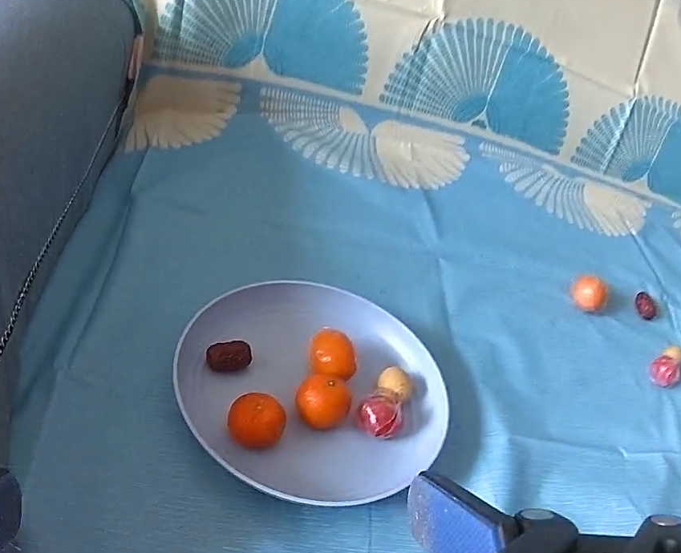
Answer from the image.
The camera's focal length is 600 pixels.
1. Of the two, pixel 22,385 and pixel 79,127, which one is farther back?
pixel 79,127
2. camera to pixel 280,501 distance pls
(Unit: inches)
14.0 in
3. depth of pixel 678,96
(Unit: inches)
30.8 in
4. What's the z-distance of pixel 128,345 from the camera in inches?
16.1 in
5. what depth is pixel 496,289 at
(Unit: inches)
23.1 in
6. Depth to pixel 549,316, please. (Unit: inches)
22.7 in
